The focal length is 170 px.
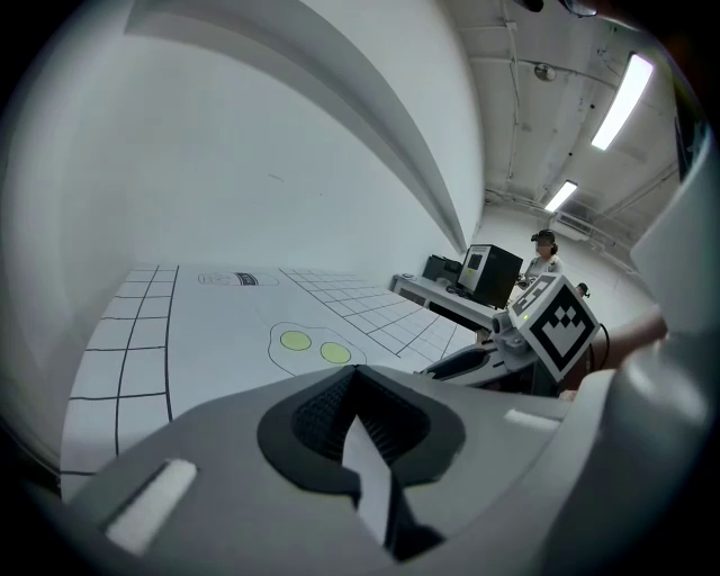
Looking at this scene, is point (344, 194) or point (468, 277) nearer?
point (344, 194)

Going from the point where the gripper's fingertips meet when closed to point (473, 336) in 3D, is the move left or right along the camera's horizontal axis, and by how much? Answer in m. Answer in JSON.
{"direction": "right", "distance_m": 0.337}

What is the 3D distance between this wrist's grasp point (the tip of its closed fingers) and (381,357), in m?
0.16

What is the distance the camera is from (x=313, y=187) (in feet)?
1.61

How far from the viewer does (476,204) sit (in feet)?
7.35

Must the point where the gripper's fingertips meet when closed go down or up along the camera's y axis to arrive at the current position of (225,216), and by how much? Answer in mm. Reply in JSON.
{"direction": "up", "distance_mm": 230}

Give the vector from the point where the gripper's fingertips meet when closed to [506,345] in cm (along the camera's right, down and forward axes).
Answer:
(14.4, 0.7, 2.7)

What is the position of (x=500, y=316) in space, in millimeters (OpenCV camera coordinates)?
(162, 34, 160)

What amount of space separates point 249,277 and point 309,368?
309 millimetres

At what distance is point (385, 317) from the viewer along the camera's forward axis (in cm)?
41.5

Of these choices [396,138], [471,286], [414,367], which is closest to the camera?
[414,367]

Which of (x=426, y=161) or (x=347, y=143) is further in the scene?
(x=426, y=161)

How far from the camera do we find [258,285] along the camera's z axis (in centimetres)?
36.2

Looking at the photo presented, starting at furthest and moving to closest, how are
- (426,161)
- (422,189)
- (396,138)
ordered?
(422,189) > (426,161) > (396,138)

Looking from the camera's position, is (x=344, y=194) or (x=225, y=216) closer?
(x=225, y=216)

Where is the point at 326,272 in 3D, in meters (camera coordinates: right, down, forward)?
(-0.120, -0.054, 0.640)

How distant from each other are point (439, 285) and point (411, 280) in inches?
16.81

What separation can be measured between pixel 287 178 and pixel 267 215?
0.12 m

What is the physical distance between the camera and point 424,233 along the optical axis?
1323 millimetres

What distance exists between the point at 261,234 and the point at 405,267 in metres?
1.06

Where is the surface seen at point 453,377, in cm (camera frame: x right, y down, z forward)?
(9.8, 9.3, 15.0)

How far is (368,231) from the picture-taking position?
787mm

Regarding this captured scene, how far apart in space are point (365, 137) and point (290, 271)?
580 millimetres

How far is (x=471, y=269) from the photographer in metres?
1.26

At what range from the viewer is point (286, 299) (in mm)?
345

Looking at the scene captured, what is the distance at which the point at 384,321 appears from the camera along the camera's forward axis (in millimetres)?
395

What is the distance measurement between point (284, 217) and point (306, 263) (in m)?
0.19
